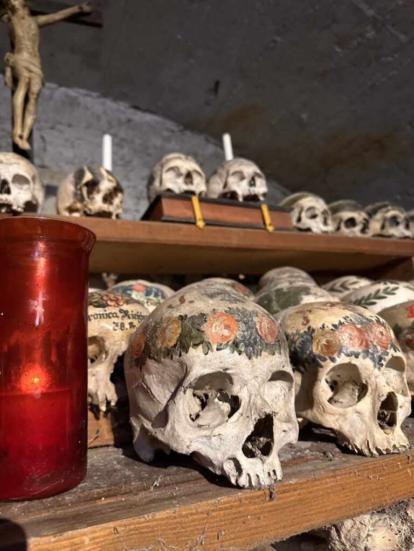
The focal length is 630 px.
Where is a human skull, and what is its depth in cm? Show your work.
Position in the image: (212, 386)
Edge pixels: (171, 298), (262, 486)
Apparent span = √((262 - 171)² + (486 - 298)²) = 209 px
Real span ≈ 17.0 cm
Distance from the camera = focal length × real span / apparent span = 630 × 17.0 / 209 = 51.2 cm
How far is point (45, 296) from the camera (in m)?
0.482
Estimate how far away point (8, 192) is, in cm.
71.2
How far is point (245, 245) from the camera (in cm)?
80.6
